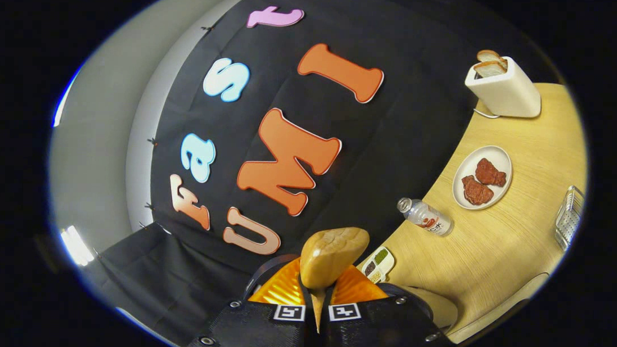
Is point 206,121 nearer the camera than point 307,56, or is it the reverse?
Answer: Point 307,56 is nearer.
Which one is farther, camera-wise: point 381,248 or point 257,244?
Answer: Point 257,244 is further.
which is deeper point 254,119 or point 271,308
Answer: Point 254,119 is the more distant one.
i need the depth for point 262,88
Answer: Roughly 585 millimetres from the viewpoint.
